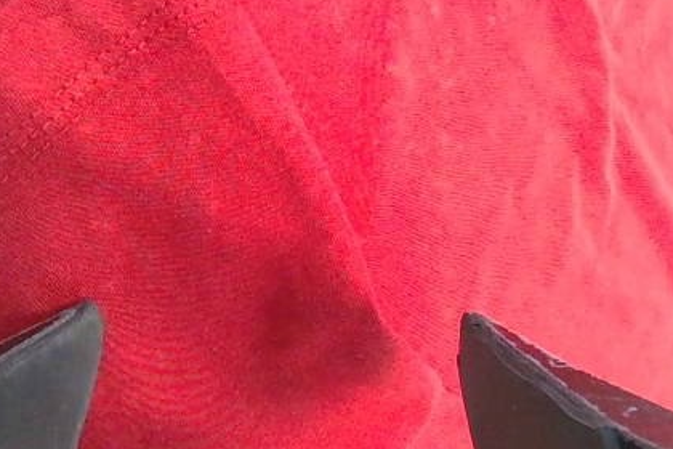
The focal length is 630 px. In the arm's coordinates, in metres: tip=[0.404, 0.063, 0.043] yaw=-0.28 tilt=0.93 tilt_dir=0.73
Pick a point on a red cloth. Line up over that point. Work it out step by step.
Red cloth: pixel (250, 69)
Going straight down, the gripper lands at: (231, 306)
Gap right in the image ~ -0.001 m
Gap up in the image ~ 0.060 m
Image right, in the arm's axes = (cos(yaw), sin(yaw)) = (cos(-0.28), sin(-0.28)) = (0.961, -0.276)
Image up, in the arm's axes = (-sin(yaw), cos(yaw)) = (0.276, 0.961)
Move = gap right * image right + gap up * image up = -0.001 * (0.961, -0.276) + 0.060 * (0.276, 0.961) = (0.016, 0.058) m
Goal = tip + move = (0.404, 0.063) + (0.016, 0.058) = (0.420, 0.121) m
Distance to move = sqrt(0.016**2 + 0.058**2) = 0.060 m
Lined up before the move (within 0.02 m)? 0.060 >= 0.02, so no
